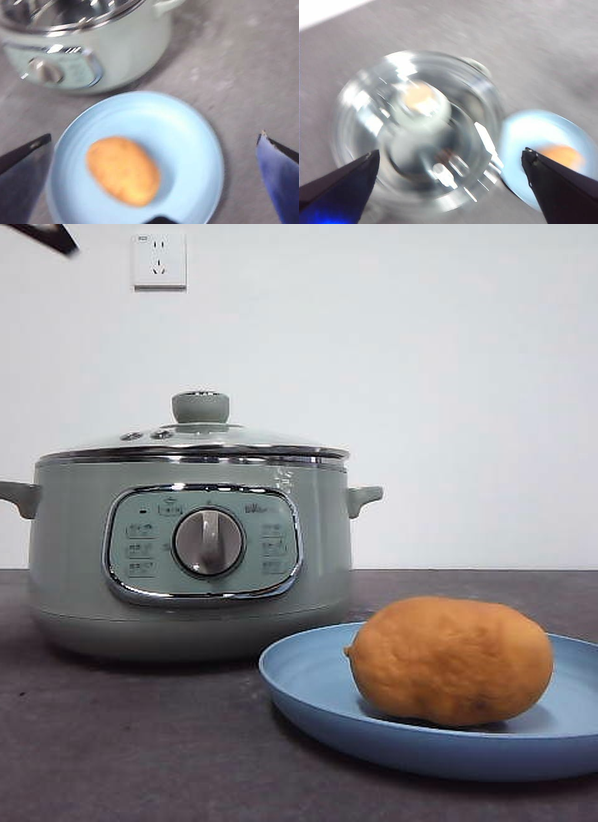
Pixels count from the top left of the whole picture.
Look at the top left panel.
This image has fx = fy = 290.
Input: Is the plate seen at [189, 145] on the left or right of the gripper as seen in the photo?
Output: I'd say right.
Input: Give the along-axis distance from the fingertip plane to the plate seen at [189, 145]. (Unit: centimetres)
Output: About 19.5 cm along the axis.
